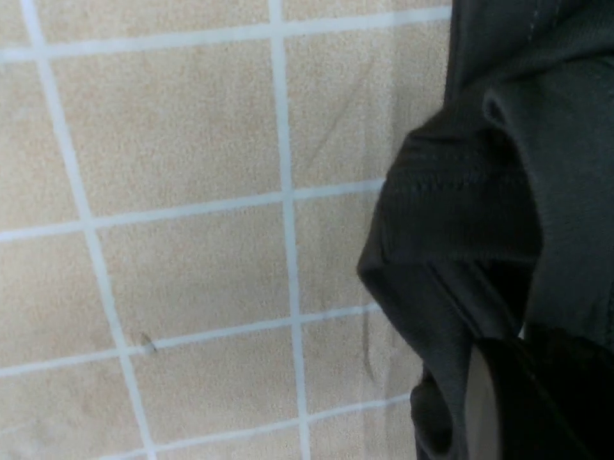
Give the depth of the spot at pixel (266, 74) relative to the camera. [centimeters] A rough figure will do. Approximately 13 cm
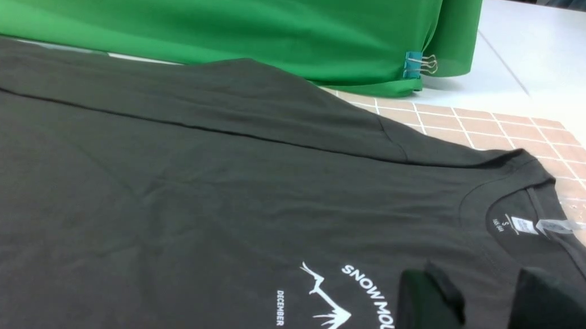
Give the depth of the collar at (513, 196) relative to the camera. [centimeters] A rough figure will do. Approximately 44 cm
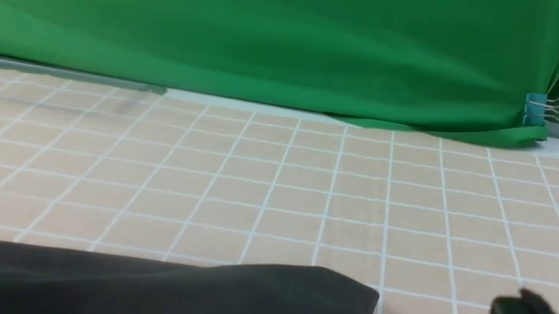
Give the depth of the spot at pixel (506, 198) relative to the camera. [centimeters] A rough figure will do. Approximately 50 cm
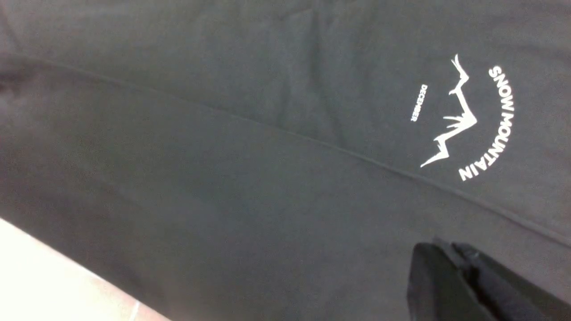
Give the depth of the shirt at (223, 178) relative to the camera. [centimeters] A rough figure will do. Approximately 30 cm
